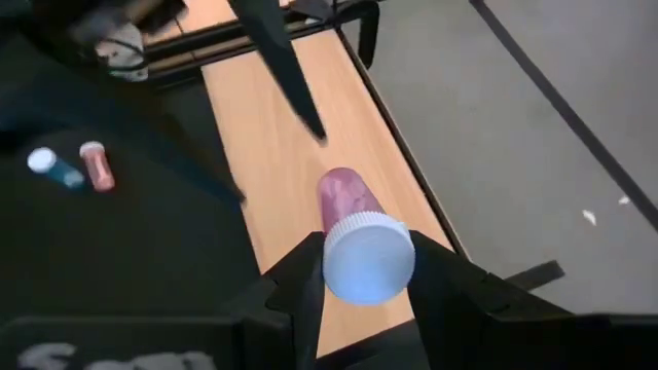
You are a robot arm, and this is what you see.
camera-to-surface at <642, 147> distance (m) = 1.40
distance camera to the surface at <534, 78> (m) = 1.57
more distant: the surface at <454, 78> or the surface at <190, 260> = surface at <454, 78>
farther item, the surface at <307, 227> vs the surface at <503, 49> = surface at <503, 49>
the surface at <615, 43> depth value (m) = 1.66
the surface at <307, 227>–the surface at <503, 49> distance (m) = 1.73
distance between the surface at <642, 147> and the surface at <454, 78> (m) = 0.83
